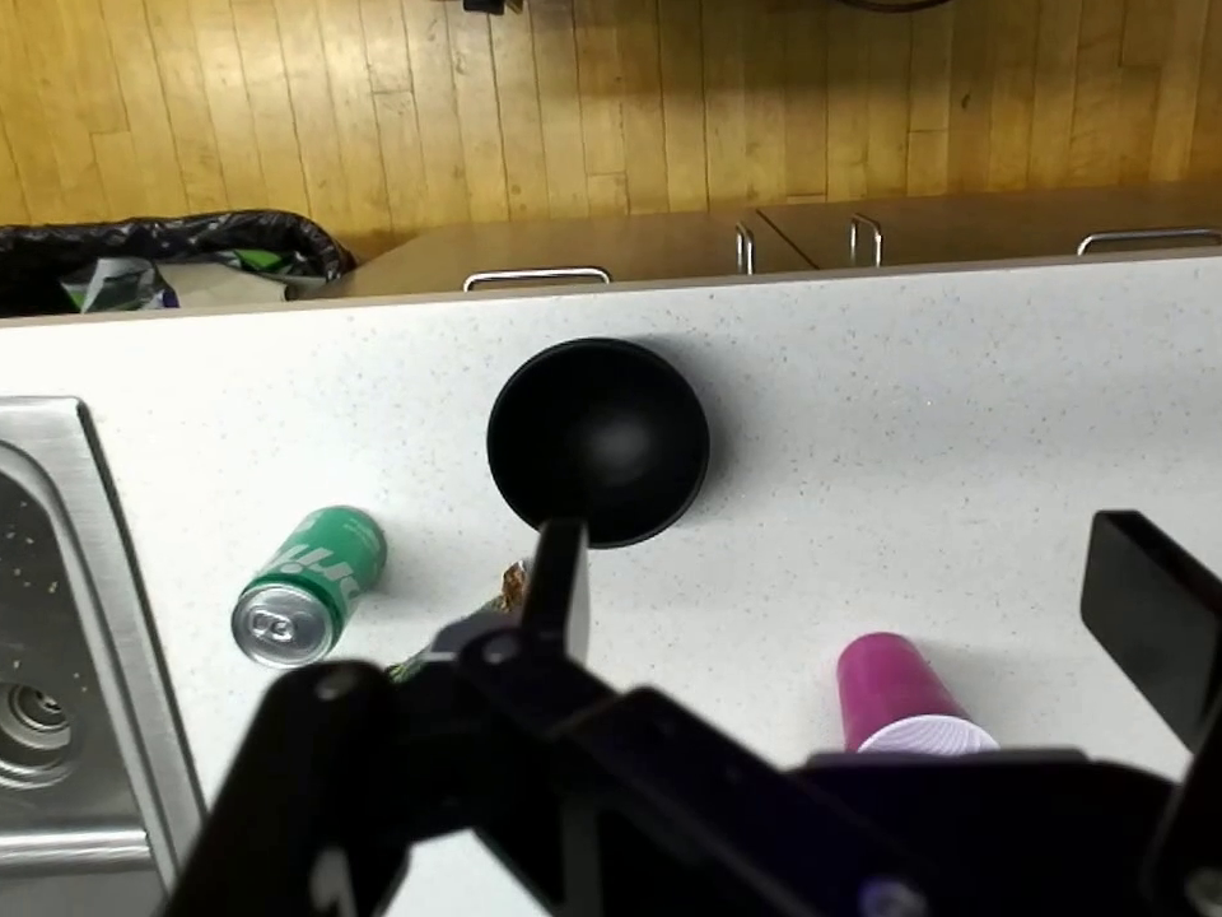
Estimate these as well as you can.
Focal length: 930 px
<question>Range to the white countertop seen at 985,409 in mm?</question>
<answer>Looks like 572 millimetres.</answer>
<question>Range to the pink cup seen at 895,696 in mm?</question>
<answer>Looks like 557 millimetres.</answer>
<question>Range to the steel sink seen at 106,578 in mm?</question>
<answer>Looks like 598 millimetres.</answer>
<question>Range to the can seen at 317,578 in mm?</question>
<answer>Looks like 512 millimetres.</answer>
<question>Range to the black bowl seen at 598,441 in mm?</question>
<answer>Looks like 564 millimetres.</answer>
